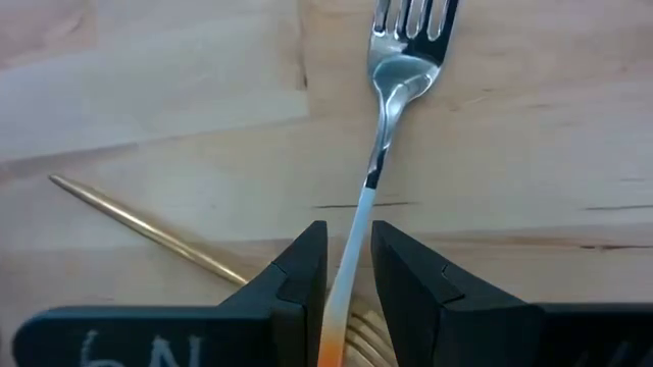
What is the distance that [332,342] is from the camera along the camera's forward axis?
13.0 cm

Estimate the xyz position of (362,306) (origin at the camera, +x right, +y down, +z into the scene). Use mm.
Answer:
(15, 48, 130)

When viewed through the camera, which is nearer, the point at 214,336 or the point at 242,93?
the point at 214,336

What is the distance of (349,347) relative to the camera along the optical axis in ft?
0.435

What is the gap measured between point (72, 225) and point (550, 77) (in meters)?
0.214

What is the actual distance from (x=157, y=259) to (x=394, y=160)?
4.57 inches

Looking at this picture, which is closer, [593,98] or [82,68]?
[593,98]

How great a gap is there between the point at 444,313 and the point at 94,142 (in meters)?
0.166

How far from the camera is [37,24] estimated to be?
155 mm

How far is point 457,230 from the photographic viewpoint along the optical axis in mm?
119

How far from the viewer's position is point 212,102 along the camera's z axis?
13.7 cm

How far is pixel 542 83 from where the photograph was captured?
0.348ft

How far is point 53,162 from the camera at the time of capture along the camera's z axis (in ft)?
0.536

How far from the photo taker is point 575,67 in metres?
0.103

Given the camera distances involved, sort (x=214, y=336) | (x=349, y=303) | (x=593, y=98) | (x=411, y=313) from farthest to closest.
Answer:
(x=349, y=303) > (x=593, y=98) > (x=411, y=313) > (x=214, y=336)

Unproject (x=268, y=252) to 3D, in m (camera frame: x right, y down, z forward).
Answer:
(-0.023, 0.028, 0.139)

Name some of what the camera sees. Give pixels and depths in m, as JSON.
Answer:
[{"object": "red-handled fork", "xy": [380, 143], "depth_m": 0.120}]

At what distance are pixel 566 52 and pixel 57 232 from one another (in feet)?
0.759
